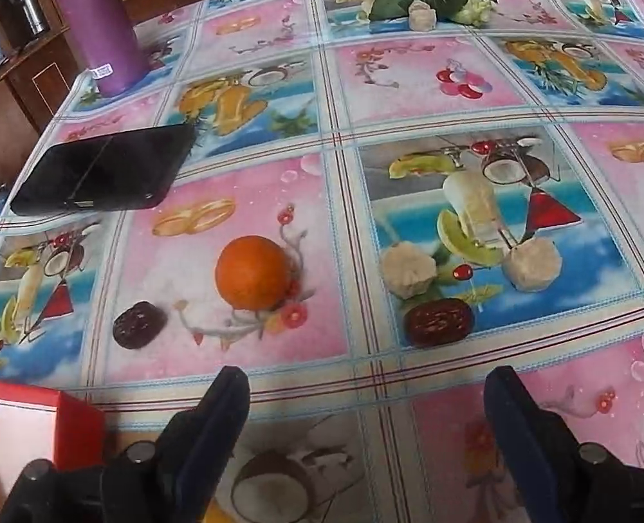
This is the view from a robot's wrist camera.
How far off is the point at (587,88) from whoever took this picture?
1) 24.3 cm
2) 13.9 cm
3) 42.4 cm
1

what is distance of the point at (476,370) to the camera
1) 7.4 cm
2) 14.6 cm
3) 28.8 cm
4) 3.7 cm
2

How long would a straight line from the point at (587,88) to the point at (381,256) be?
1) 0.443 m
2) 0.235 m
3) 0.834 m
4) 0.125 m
2

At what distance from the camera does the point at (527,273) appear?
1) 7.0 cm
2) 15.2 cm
2

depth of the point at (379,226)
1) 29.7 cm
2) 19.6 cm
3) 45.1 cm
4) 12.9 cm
2

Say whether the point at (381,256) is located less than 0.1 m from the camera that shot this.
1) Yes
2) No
2

